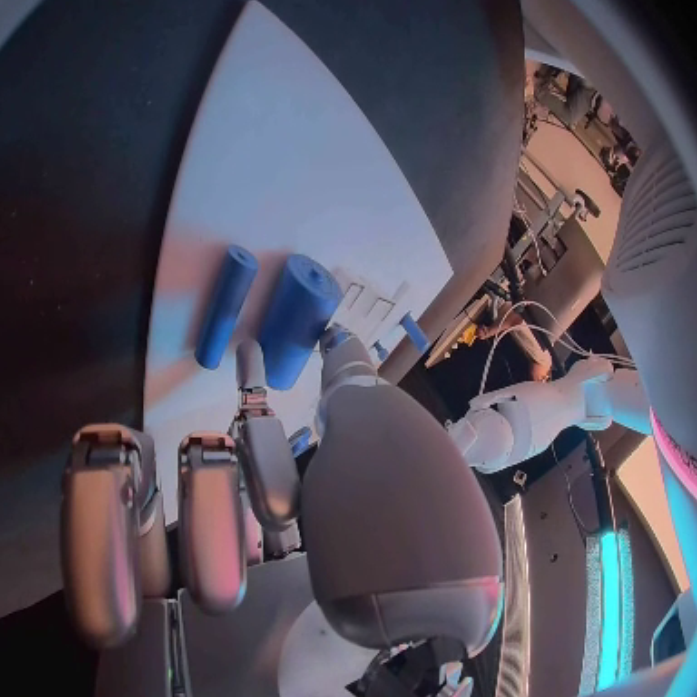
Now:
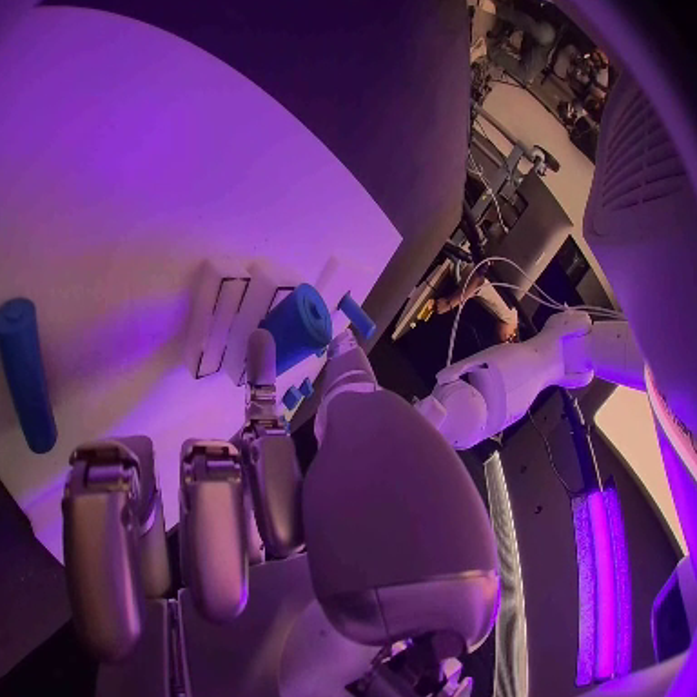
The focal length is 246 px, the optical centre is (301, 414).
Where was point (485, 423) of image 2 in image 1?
[510, 451]
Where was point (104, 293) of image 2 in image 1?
[279, 265]
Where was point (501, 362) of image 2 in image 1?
[529, 397]
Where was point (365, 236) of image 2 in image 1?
[428, 269]
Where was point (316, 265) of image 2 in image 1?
[394, 286]
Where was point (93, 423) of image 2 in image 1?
[226, 365]
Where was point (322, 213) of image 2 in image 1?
[406, 247]
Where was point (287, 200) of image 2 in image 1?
[390, 235]
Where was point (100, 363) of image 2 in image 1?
[253, 317]
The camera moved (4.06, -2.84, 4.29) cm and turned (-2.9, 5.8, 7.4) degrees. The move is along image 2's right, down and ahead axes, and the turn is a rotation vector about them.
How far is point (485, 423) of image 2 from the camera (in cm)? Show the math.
Same point in image 1: (510, 451)
Lens distortion: too large to triangulate
Depth by eye ~ 32.3 cm
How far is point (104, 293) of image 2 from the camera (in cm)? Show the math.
Same point in image 1: (279, 265)
Lens distortion: too large to triangulate
Depth by eye ~ 6.8 cm
